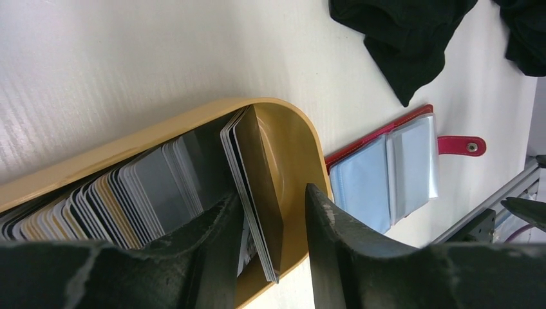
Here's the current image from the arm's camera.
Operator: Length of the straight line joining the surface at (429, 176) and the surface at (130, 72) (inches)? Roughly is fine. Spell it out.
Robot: Eleven inches.
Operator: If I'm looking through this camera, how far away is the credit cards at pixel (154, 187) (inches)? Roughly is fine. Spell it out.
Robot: Four inches.
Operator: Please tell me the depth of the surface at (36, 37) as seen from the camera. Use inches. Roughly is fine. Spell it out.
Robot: Five inches.
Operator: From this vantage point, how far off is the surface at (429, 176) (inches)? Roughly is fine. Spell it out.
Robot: Eleven inches.
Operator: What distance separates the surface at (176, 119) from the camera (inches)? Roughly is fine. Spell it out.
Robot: Five inches.
